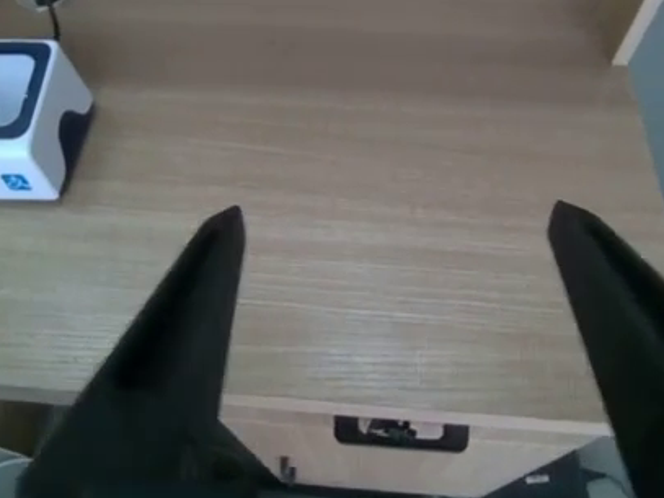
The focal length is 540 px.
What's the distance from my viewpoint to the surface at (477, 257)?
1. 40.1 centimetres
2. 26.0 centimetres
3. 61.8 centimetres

1

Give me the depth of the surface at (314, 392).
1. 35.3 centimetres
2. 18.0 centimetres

1

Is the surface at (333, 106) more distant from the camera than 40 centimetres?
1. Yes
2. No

1

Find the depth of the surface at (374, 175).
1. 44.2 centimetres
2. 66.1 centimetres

1

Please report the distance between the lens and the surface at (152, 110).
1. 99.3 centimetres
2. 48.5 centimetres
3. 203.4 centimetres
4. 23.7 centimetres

2

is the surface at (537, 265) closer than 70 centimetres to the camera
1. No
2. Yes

2

